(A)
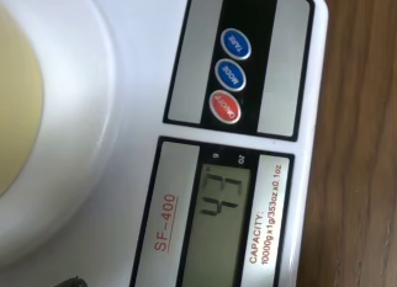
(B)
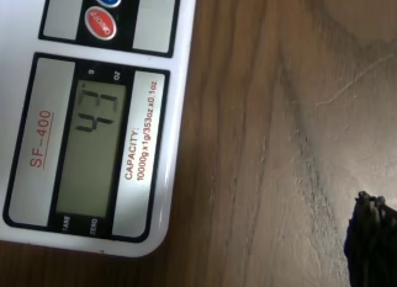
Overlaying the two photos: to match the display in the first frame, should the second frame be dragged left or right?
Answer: Right
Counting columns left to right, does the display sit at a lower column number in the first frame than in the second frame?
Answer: No
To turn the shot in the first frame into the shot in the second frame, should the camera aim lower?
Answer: Yes
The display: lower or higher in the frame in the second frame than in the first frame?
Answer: Higher
